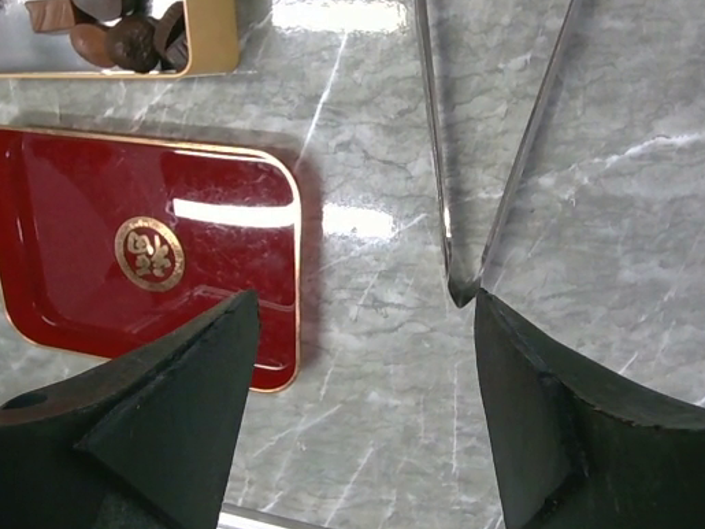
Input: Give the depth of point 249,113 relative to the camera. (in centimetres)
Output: The camera is 32.9 cm from point 249,113.
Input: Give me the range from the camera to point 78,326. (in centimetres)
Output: Roughly 42.8 cm.
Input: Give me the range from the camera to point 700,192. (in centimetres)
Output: 27.2 cm, roughly.
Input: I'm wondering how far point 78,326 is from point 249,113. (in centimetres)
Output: Straight line: 22.7 cm.
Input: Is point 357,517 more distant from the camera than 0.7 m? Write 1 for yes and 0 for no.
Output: 0
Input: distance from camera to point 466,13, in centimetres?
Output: About 27.4 cm.
